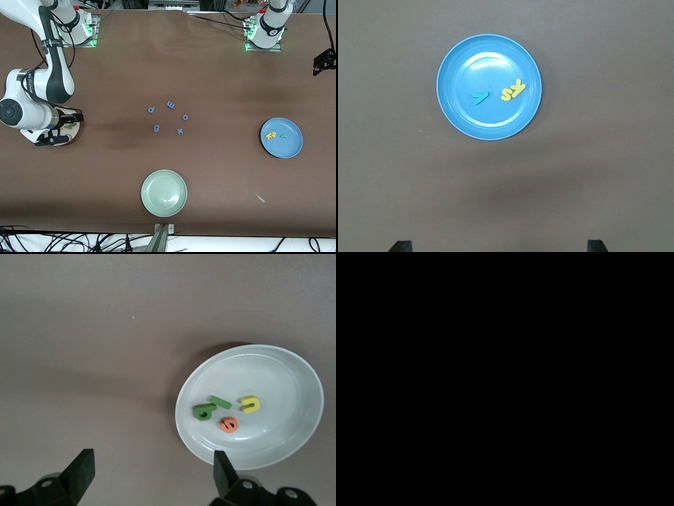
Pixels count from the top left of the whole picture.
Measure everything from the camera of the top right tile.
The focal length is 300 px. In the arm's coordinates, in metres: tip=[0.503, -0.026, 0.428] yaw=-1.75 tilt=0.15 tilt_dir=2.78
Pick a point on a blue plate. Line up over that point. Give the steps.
Blue plate: pixel (463, 71)
Where the gripper would land: (520, 116)
Gap right in the picture ≈ -0.106 m
Gap up in the picture ≈ 0.087 m
Picture right, in the arm's axes = (cos(yaw), sin(yaw)) = (cos(-1.75), sin(-1.75)) = (-0.178, -0.984)
Picture up, in the arm's axes = (-sin(yaw), cos(yaw)) = (0.984, -0.178)
Move = gap right · picture right + gap up · picture up = -0.106 · (-0.178, -0.984) + 0.087 · (0.984, -0.178) = (0.104, 0.089) m
New position = tip + move = (0.503, -0.026) + (0.104, 0.089) = (0.607, 0.063) m
Distance to move = √(0.104² + 0.089²) = 0.137 m
Already lined up (within 0.02 m)? 0.137 ≥ 0.02, so no
